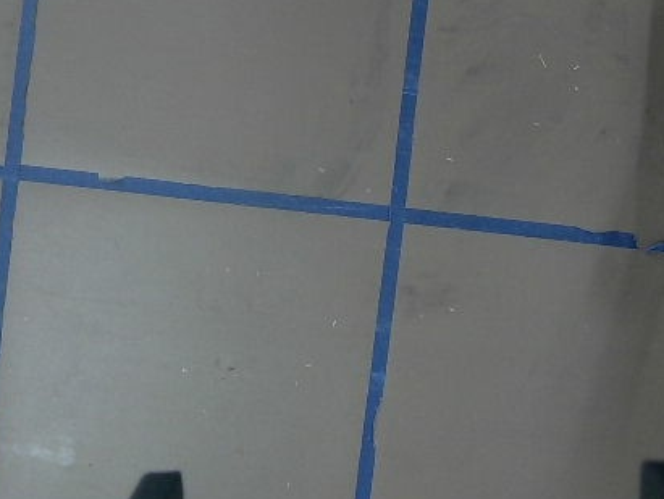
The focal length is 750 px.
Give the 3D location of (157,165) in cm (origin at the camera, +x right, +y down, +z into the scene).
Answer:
(-11.0, -5.3, 47.3)

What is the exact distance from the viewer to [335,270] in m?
0.476

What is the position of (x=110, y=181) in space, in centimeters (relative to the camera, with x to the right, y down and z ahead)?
(-13.9, -4.3, 47.4)

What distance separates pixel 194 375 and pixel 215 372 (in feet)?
0.044

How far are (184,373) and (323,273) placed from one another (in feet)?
0.357

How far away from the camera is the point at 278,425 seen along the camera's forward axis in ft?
1.587

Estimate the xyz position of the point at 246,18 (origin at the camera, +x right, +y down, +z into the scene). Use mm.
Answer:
(-54, -145, 465)

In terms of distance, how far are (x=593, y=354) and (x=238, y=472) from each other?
238 mm

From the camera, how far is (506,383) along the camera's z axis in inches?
18.86

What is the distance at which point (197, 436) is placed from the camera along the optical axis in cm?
48.5

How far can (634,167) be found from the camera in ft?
1.535

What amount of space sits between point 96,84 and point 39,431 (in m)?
0.223

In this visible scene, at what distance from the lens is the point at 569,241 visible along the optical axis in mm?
472

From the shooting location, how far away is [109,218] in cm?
47.6

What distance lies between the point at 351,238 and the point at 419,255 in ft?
0.146

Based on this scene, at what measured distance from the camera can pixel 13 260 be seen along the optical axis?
479 millimetres

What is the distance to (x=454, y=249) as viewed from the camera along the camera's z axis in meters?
0.473

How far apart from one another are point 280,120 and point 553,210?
182mm
